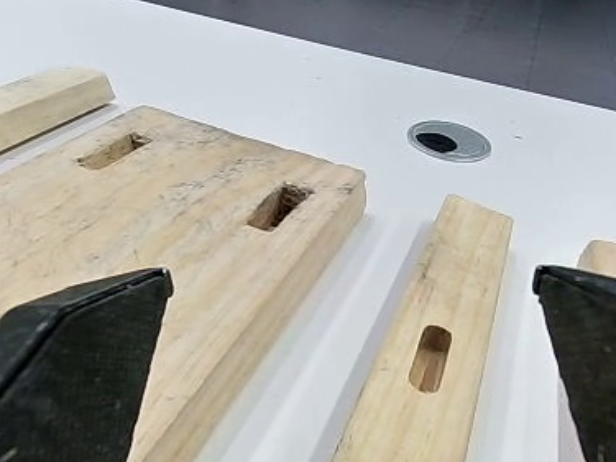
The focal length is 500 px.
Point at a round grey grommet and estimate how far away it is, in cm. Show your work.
Pixel: (450, 142)
Endpoints: (410, 131), (489, 151)
Size in the image = √((489 - 410)² + (151 - 131)²) = 81 px
Physical size ≈ 5.6 cm
Distance from the camera = focal length × physical size / size in the image = 500 × 5.6 / 81 = 34.6 cm
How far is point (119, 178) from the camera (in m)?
0.22
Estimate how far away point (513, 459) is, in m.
0.17
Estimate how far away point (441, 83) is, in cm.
42.6
